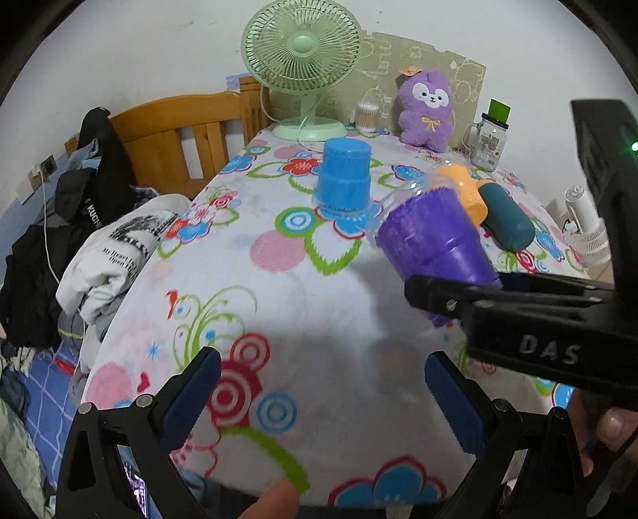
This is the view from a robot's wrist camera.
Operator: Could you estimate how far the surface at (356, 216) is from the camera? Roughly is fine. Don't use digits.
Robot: twenty-eight centimetres
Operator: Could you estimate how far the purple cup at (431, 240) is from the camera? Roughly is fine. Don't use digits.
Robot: thirteen centimetres
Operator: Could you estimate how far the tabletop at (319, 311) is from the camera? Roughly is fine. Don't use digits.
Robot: twenty centimetres
